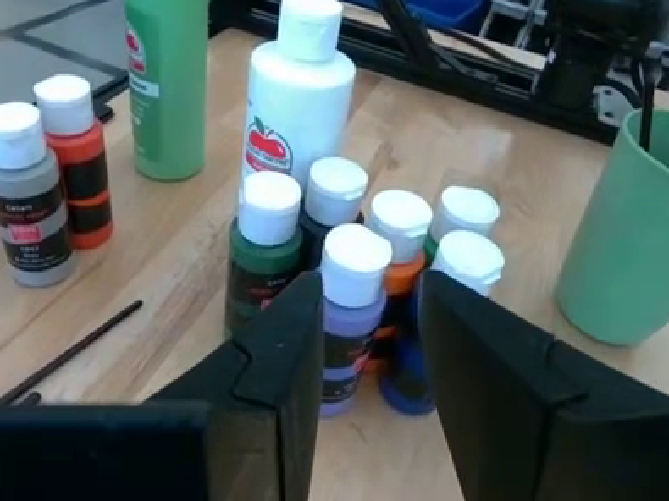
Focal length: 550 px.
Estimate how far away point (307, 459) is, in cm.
8.1
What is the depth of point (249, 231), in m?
0.237
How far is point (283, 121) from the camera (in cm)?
24.9
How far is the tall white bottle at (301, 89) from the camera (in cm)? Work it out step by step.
Actual size ~ 4.6 cm
Endpoints: (249, 81), (349, 98)
Size in the image = sqrt((349 - 249)**2 + (98 - 81)**2) = 101 px
Distance = focal length * actual size / size in the image = 550 * 4.6 / 101 = 25.0 cm
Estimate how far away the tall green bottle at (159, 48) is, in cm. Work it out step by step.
Actual size ~ 4.6 cm
Endpoints: (127, 48), (205, 48)
Size in the image = 205 - 127 = 78 px
Distance = focal length * actual size / size in the image = 550 * 4.6 / 78 = 32.4 cm
